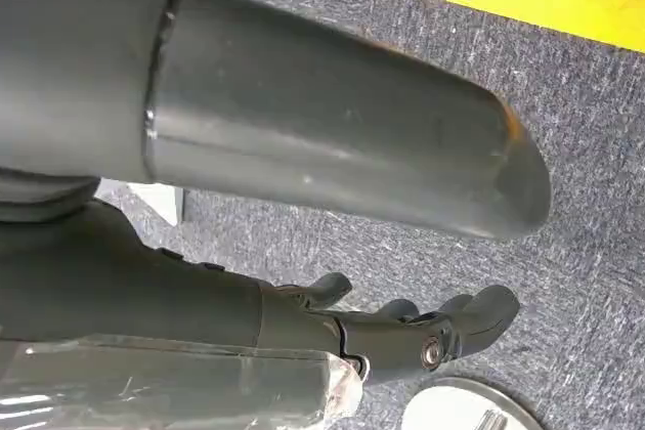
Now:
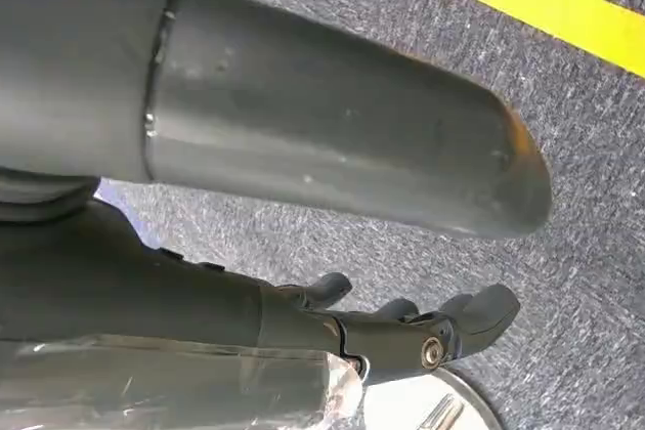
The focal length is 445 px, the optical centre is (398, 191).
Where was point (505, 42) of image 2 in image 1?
[492, 40]
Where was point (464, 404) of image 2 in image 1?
[507, 418]
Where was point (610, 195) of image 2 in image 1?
[622, 173]
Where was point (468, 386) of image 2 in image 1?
[507, 397]
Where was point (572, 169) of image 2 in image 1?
[579, 154]
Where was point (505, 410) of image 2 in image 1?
[549, 417]
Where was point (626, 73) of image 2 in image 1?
[617, 49]
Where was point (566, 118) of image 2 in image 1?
[565, 104]
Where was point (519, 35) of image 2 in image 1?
[505, 31]
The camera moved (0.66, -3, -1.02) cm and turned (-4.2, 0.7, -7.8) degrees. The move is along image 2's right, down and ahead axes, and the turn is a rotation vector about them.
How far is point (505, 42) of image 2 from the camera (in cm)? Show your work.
Match in image 1: (492, 40)
Lens distortion: small
Corrected for the turn = (492, 40) rotated by (4.2, -0.7, 7.8) degrees = (511, 18)
Disparity in y = 18 - 42 = -24 px
Pixels from centre = 18 - 191 = -173 px
Depth = (focal length * move down - pixels from centre * move ahead) / disparity = (445 * (-3) - (-173) * (-1.02)) / (-24) = (-1335 - 176.46) / (-24) = -1511.46 / (-24) = 63.0 cm
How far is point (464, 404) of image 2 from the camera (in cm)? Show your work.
Match in image 1: (507, 418)
Lens distortion: small
Corrected for the turn = (507, 418) rotated by (4.2, -0.7, 7.8) degrees = (469, 390)
Disparity in y = 390 - 404 = -14 px
Pixels from centre = 390 - 191 = 199 px
Depth = (focal length * move down - pixels from centre * move ahead) / disparity = (445 * (-3) - 199 * (-1.02)) / (-14) = (-1335 - (-202.98)) / (-14) = -1132.02 / (-14) = 80.9 cm
